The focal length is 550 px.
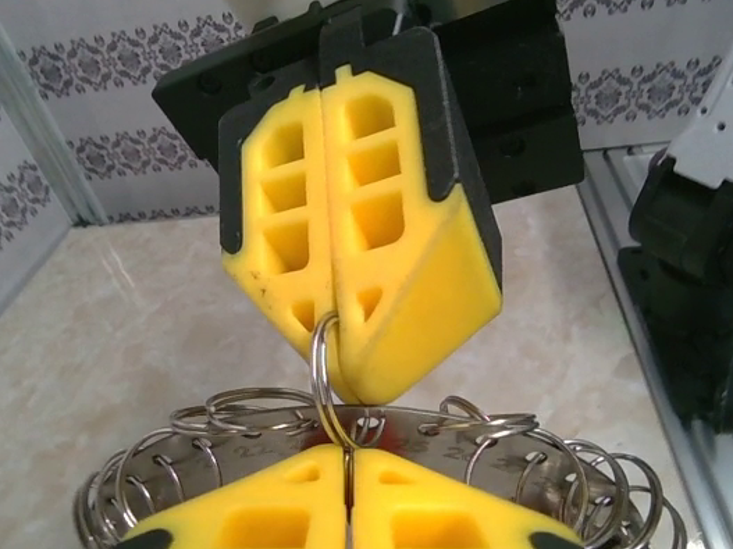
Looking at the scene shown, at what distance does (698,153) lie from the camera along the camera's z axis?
37.7 cm

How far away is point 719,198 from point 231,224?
0.372 metres

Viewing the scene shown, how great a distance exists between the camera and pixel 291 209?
0.115m

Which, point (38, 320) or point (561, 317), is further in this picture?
point (38, 320)

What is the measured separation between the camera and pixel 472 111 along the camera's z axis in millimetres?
146

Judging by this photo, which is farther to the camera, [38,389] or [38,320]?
[38,320]

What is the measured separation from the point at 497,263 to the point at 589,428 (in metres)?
0.355

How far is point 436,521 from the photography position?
2.84 inches

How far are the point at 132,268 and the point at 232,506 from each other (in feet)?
2.250

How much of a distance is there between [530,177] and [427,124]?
64 mm

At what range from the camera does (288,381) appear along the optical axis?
1.654ft

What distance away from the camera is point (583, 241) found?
0.590 meters

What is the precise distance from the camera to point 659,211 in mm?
405

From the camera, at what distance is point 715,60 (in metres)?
0.635

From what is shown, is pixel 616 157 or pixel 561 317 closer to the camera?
pixel 561 317

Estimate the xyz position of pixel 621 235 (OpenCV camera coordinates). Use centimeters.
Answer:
(26.8, -4.1, 58.4)

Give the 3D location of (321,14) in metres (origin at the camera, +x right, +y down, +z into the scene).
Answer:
(-0.011, -0.063, 0.131)

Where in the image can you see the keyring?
[231,417]
